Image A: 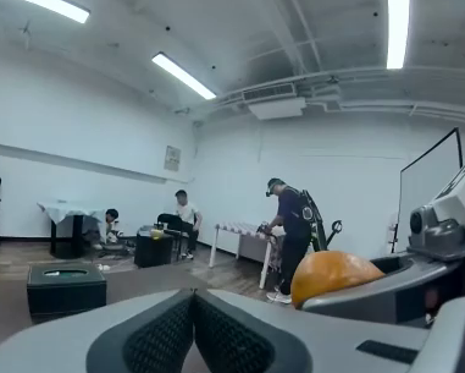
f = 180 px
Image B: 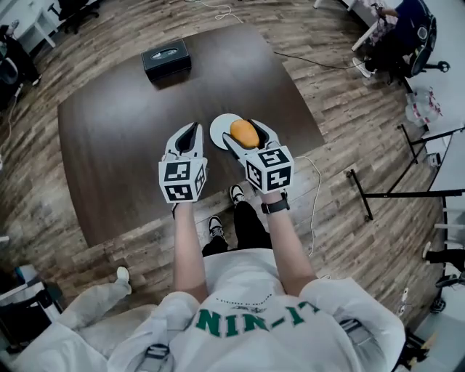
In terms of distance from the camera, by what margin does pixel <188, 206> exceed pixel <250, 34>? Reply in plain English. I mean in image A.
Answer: Pixel <188, 206> sits deeper in the scene than pixel <250, 34>, by 144 centimetres.
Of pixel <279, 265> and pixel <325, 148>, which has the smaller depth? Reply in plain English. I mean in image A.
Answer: Between pixel <279, 265> and pixel <325, 148>, the lens is nearest to pixel <279, 265>.
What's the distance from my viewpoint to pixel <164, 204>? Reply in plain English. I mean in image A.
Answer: In camera coordinates, pixel <164, 204> has a depth of 424 centimetres.
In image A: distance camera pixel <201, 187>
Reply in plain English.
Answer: The depth of pixel <201, 187> is 460 centimetres.
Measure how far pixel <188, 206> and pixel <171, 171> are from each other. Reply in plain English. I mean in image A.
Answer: Going straight from pixel <188, 206> to pixel <171, 171> covers 106 centimetres.
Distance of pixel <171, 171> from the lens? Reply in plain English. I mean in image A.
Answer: Seen from the camera, pixel <171, 171> lies at a depth of 431 centimetres.
